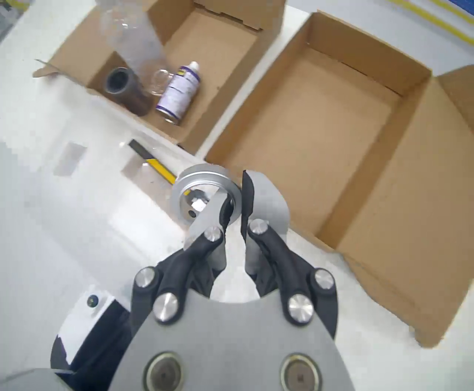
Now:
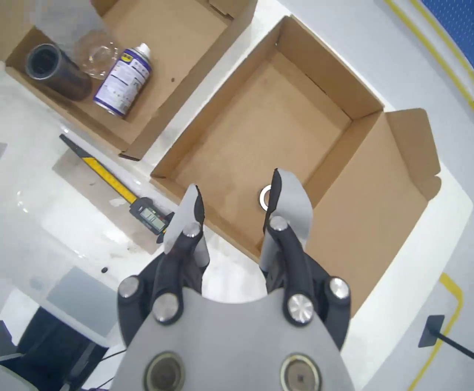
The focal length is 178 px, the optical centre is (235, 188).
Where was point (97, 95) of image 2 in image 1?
[158, 104]
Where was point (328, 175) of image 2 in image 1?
[386, 148]
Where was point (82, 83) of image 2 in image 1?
[146, 99]
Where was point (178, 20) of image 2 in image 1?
[219, 42]
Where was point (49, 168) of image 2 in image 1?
[118, 171]
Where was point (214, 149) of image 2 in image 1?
[258, 141]
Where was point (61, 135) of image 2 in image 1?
[130, 142]
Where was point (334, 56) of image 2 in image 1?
[366, 35]
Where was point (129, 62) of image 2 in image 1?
[183, 75]
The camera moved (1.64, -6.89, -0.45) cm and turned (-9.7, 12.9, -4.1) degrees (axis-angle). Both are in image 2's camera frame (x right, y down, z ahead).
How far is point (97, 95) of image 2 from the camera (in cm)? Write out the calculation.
Same point in image 1: (158, 104)
Lens distortion: too large to triangulate
Depth by eye ~ 23.5 cm
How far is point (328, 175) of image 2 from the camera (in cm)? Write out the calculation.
Same point in image 1: (386, 148)
Lens distortion: too large to triangulate
Depth by eye ~ 28.7 cm
